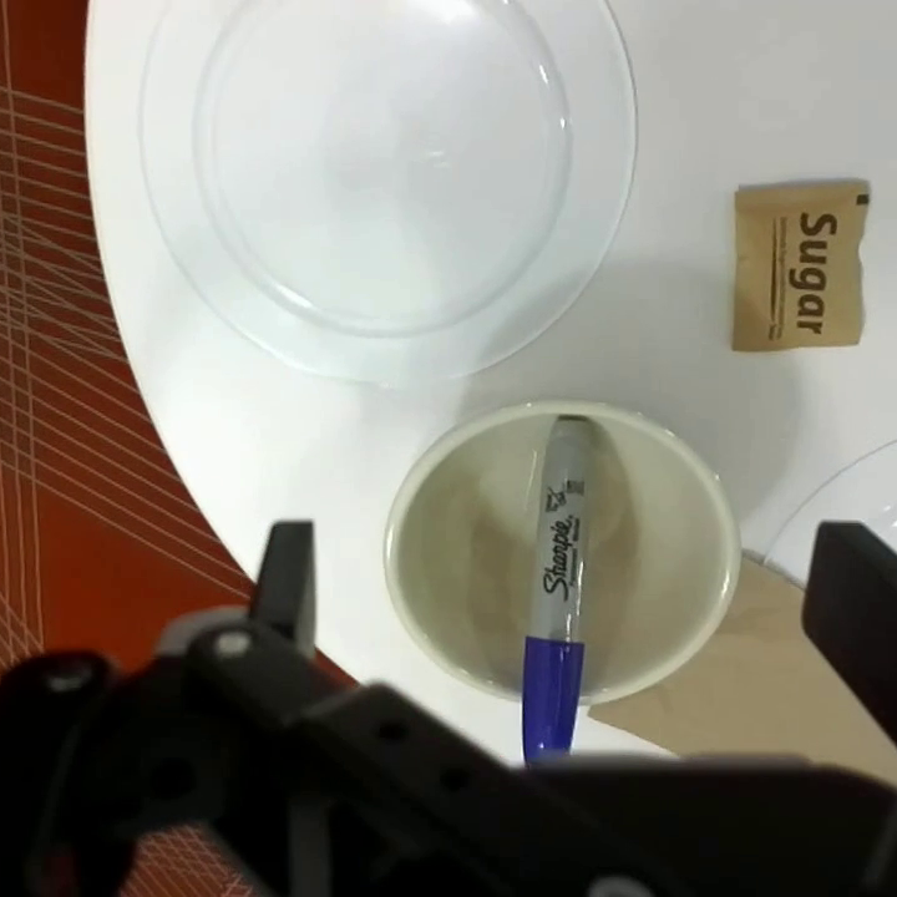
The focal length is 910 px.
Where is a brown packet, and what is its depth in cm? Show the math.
Position in the image: (797, 219)
Edges: (798, 347), (802, 184)
Size in pixels = √((802 - 798)² + (347 - 184)²) = 163 px
Real size ≈ 6.1 cm
Distance = focal length · real size / size in pixels = 910 · 6.1 / 163 = 34.1 cm
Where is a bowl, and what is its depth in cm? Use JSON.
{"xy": [460, 527], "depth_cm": 38.4}
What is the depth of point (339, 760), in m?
0.087
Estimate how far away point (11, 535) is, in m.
0.721
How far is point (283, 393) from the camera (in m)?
0.385
